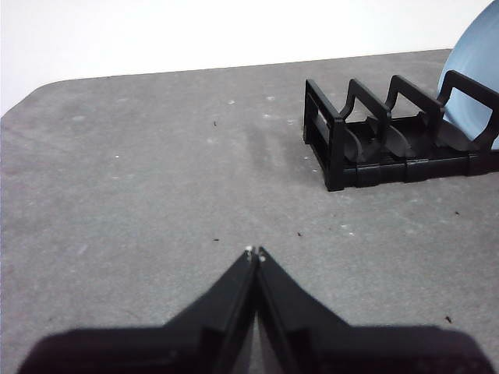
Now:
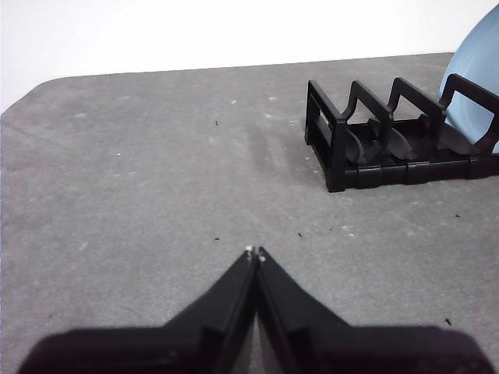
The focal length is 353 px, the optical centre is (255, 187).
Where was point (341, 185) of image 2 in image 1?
[340, 184]
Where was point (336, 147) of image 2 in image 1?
[334, 146]
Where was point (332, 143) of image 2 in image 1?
[330, 142]
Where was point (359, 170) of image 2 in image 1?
[357, 168]
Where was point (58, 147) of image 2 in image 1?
[57, 150]
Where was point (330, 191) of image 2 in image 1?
[329, 190]
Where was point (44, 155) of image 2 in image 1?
[42, 159]
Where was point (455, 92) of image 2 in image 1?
[453, 88]
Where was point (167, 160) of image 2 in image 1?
[165, 162]
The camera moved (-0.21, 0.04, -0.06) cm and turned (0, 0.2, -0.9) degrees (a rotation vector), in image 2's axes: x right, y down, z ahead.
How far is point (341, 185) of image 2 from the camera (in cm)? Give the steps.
Match in image 1: (340, 184)
Lens distortion: small
Corrected for the turn = (340, 184) rotated by (0, -0.2, 0.9) degrees = (339, 185)
Shift in x = 339 − 341 = -2 px, too small to triangulate
Depth ≈ 35.6 cm
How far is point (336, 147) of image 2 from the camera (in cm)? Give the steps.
Match in image 1: (334, 146)
Lens distortion: small
Corrected for the turn = (334, 146) rotated by (0, -0.2, 0.9) degrees = (333, 147)
Shift in x = 333 − 336 = -3 px, too small to triangulate
Depth ≈ 33.4 cm
